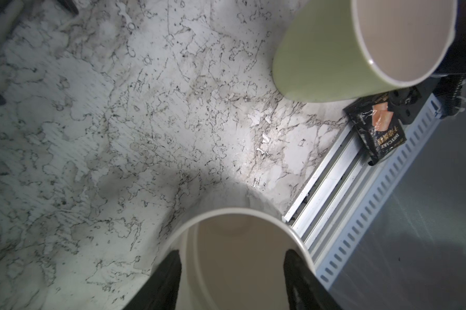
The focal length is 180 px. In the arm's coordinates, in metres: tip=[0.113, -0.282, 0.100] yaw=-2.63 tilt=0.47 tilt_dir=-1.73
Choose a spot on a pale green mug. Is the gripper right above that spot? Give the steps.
Pale green mug: pixel (325, 62)
Where the gripper would land: (202, 203)
Offset right in the picture ≈ 0.064 m
Offset up in the picture ≈ 0.105 m
Picture right, in the arm's axes = (cos(yaw), sin(yaw)) = (cos(-2.63), sin(-2.63)) = (-0.872, -0.490)
Picture up, in the arm's axes = (-sin(yaw), cos(yaw)) = (0.490, -0.872)
Move = offset right × picture right + offset up × picture up = 0.064 × (-0.872, -0.490) + 0.105 × (0.490, -0.872) = (-0.004, -0.123) m
Target = tip + move = (0.113, -0.282) + (-0.004, -0.123) = (0.109, -0.405) m
Length of the move = √((-0.004)² + (-0.123)²) = 0.123 m
Lined up (within 0.02 m)? 0.123 ≥ 0.02, so no
